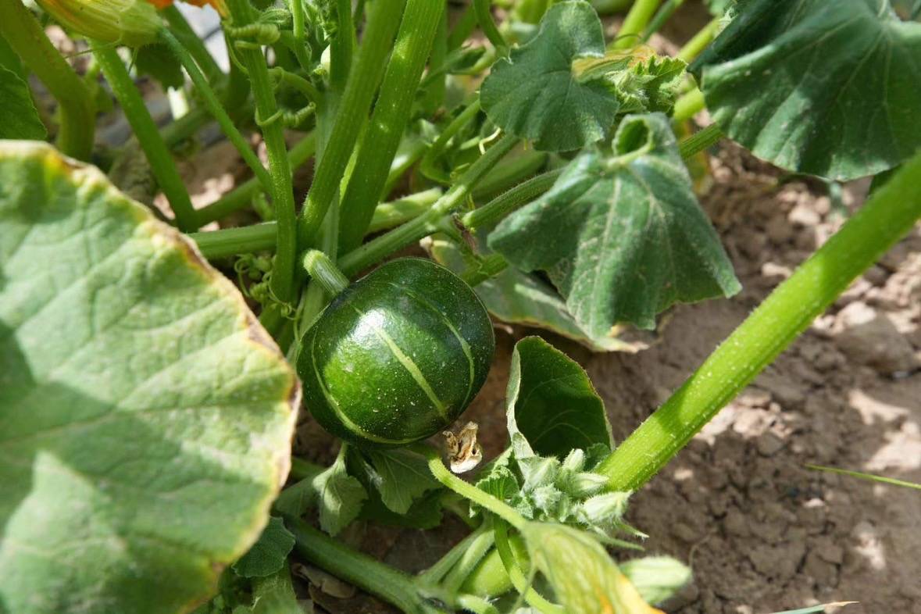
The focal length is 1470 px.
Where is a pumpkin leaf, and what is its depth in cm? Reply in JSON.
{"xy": [622, 233], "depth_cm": 73.7}
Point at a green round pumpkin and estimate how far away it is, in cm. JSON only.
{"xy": [397, 355], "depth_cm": 83.0}
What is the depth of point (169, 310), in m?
0.724
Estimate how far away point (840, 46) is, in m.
0.757
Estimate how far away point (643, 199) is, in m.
0.731
